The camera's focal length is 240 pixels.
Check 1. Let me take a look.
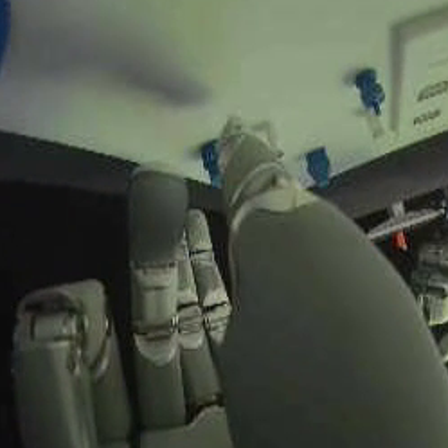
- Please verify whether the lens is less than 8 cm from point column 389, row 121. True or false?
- false
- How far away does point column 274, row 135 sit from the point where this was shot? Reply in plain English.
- It's 16.7 cm away.
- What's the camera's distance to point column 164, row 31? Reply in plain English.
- 8.5 cm.
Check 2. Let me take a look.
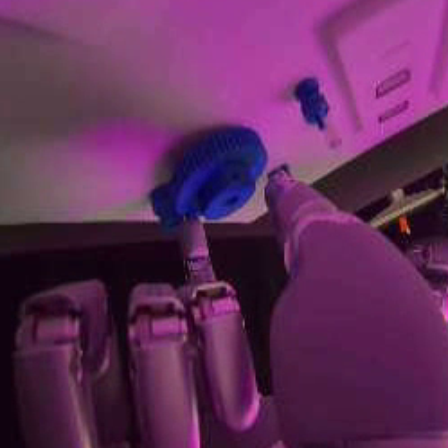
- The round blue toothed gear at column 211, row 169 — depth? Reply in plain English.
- Its depth is about 13.3 cm.
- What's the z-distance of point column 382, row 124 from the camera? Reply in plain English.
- It's 16.2 cm away.
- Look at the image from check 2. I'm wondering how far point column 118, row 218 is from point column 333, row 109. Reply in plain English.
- It comes to 16.2 cm.
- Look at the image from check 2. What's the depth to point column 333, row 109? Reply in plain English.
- It's about 13.8 cm away.
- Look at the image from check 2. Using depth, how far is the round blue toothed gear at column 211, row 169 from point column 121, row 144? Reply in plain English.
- Roughly 4.8 cm.
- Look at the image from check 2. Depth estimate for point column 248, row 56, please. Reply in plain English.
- Roughly 9.1 cm from the viewpoint.
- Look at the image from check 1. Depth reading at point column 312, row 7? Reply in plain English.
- The depth is 8.2 cm.
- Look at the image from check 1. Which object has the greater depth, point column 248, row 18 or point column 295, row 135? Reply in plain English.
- Point column 295, row 135 is further away.
